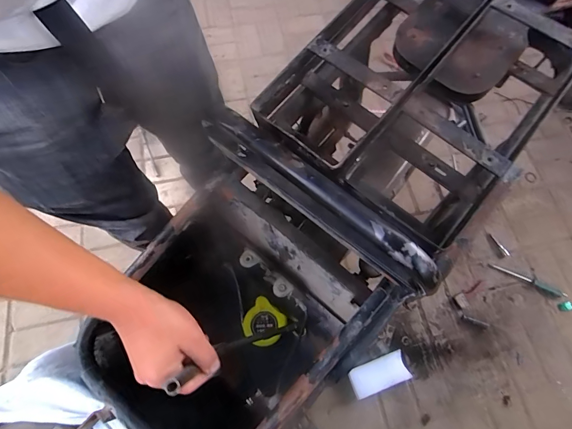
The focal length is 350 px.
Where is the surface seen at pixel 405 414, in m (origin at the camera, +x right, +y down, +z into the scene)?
(0.328, 0.545, 0.920)

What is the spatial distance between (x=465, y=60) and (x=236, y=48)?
1.15 metres

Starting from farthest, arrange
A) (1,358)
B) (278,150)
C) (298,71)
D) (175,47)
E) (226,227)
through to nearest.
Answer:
(1,358)
(226,227)
(298,71)
(175,47)
(278,150)

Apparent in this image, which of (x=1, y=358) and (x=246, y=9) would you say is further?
(x=246, y=9)

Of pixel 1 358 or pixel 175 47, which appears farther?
pixel 1 358

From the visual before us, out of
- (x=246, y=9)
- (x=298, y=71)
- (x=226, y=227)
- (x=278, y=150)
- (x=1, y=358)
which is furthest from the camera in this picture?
(x=246, y=9)

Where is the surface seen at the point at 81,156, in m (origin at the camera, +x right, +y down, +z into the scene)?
(-0.266, -0.077, 0.481)

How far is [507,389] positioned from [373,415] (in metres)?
0.38

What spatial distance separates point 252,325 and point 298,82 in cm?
41.1

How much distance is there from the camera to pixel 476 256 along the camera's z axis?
1063mm

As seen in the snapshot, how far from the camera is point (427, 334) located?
99.4cm

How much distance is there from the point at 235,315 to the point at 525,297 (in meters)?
0.91

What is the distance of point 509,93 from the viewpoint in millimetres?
1227

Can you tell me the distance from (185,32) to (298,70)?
0.17m

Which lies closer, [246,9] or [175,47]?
[175,47]

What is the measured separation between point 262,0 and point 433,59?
133.1 centimetres

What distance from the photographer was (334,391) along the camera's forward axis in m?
0.95

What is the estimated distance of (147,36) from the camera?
1.533 feet

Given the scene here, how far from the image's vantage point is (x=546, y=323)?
0.96m

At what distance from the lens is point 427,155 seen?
513 mm

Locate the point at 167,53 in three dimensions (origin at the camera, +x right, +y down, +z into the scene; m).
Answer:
(-0.159, -0.221, 0.488)

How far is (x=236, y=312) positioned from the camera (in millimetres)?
629

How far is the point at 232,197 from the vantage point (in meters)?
0.45
